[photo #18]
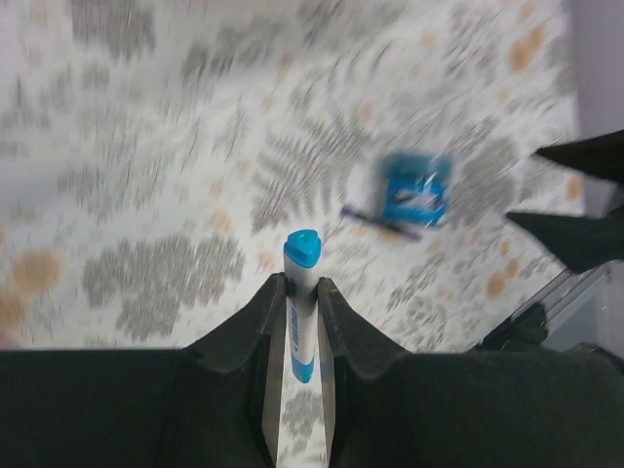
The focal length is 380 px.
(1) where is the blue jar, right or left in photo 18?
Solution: Right
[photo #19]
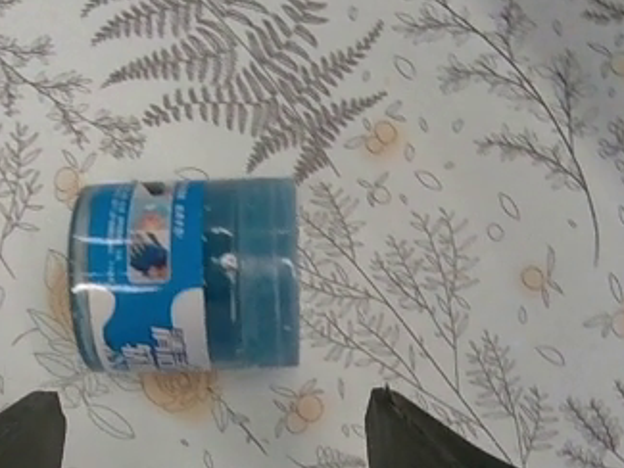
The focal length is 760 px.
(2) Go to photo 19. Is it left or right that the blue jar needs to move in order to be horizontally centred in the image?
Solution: Right
